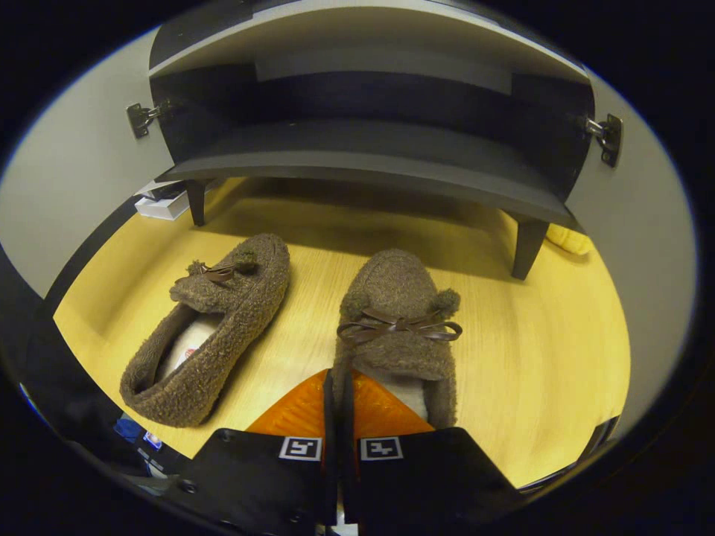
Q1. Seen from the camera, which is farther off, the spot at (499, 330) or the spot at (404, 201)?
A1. The spot at (404, 201).

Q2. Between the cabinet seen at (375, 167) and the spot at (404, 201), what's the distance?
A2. Approx. 17.4 cm.

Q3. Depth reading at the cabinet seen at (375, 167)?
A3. Approx. 16.9 cm.

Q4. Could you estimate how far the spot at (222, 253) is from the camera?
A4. Approx. 25.3 cm.

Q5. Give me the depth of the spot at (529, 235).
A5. Approx. 19.9 cm.

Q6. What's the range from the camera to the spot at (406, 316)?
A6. Approx. 14.6 cm.

